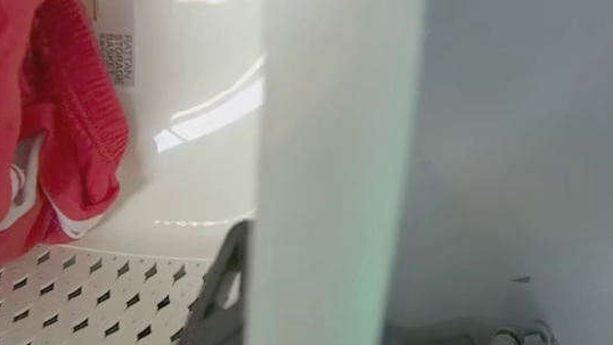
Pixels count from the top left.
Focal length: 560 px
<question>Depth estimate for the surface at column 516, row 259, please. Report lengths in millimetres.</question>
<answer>I'd estimate 260 mm.</answer>
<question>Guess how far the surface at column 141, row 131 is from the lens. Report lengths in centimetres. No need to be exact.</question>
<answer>Roughly 28 cm.</answer>
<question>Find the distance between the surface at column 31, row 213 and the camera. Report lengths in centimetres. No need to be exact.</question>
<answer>I'd estimate 26 cm.</answer>
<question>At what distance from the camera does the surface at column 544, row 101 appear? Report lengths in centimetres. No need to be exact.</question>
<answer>Roughly 24 cm from the viewpoint.</answer>
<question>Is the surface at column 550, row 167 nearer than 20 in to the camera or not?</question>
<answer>Yes.</answer>
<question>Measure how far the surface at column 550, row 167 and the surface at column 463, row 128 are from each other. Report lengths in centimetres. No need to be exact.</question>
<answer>I get 4 cm.</answer>
